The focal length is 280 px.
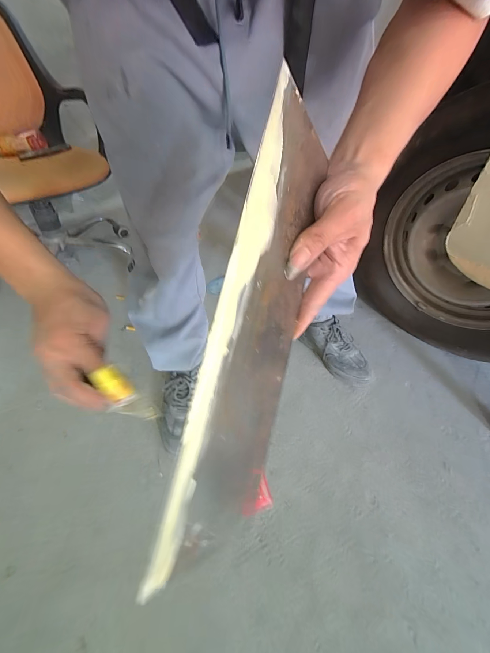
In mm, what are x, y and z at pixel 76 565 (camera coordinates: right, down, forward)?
(-290, 410, 500)

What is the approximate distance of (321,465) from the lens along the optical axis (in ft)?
1.995

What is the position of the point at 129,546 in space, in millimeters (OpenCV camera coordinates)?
(-208, 393, 520)

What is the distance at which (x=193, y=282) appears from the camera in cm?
53.5

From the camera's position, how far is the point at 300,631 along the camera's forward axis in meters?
0.448

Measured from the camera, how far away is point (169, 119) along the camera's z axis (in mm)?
347

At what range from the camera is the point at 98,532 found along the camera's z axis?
53.7 cm

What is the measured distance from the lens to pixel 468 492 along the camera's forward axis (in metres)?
0.572

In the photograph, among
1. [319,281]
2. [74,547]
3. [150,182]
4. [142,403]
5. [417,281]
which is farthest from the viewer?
[417,281]

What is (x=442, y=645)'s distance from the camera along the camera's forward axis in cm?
43.9

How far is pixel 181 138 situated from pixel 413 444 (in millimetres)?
740

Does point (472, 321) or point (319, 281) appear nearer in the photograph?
point (319, 281)

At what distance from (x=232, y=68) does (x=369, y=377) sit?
66.0 cm

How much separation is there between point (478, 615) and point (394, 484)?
0.194m

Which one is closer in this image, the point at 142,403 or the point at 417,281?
the point at 142,403

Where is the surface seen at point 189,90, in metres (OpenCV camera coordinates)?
(-0.071, -0.302, 0.344)

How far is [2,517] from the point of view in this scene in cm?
54.7

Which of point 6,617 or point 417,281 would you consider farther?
point 417,281

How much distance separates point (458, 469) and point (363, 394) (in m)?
0.227

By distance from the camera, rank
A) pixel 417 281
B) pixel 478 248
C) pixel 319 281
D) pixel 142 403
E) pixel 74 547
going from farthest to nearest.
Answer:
pixel 417 281 > pixel 74 547 > pixel 478 248 > pixel 142 403 > pixel 319 281

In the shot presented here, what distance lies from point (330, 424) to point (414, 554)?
25.3 cm

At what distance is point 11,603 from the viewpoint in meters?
0.466

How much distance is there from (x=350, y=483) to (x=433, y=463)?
0.191 m
